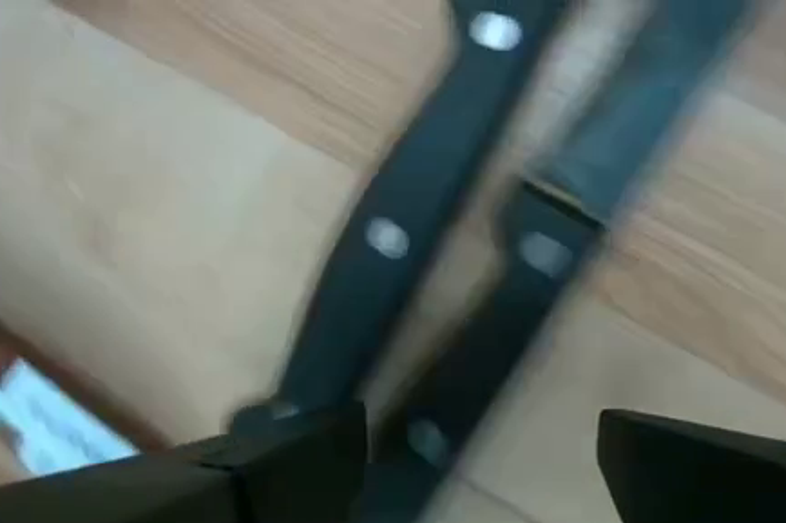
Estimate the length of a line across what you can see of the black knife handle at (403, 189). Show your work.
Real size ≈ 1.7 cm
Edges: (375, 174), (453, 216)
Size in the image = √((453 - 375)² + (216 - 174)²) = 89 px
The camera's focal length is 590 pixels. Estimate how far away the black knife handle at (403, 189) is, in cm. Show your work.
Distance from the camera = focal length × real size / size in the image = 590 × 1.7 / 89 = 11.3 cm
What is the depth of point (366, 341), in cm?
11.6
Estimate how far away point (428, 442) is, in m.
0.12
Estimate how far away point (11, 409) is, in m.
0.13
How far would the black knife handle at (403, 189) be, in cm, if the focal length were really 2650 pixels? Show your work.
Distance from the camera = focal length × real size / size in the image = 2650 × 1.7 / 89 = 50.6 cm
